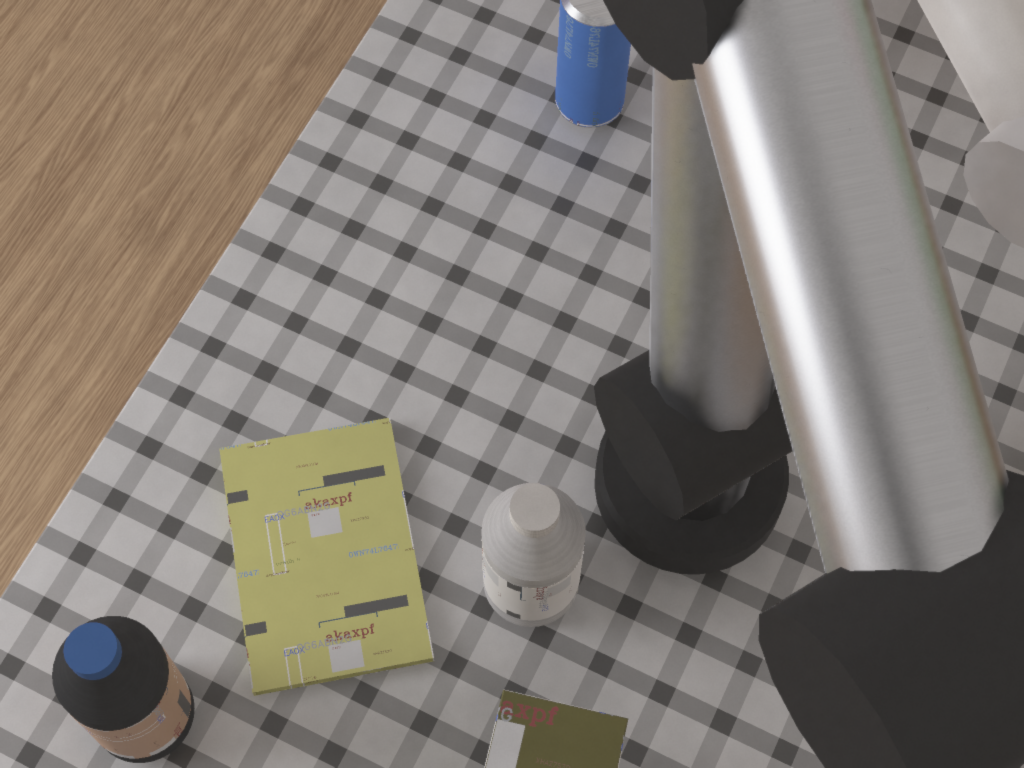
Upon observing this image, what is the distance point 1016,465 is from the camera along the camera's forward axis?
45.10 inches

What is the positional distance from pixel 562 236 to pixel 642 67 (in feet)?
0.539

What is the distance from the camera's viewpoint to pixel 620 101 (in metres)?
1.243

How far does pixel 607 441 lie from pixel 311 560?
8.43 inches

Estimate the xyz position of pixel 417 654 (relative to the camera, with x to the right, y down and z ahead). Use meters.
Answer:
(-0.062, 0.177, 1.078)

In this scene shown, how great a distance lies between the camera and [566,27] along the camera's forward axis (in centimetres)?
116.1

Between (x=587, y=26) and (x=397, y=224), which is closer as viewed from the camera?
(x=587, y=26)

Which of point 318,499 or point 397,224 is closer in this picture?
point 318,499

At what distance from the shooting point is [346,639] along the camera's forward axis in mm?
1082

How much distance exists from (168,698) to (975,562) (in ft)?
1.846

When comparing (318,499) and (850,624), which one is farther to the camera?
(318,499)

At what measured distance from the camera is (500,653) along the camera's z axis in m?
1.088

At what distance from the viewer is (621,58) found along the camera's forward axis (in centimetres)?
118.8

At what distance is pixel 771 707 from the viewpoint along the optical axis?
3.523ft

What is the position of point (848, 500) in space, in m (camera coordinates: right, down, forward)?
(0.125, 0.043, 0.612)

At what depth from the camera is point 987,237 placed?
1222 millimetres

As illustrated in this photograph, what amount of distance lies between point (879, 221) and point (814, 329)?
4.7 centimetres
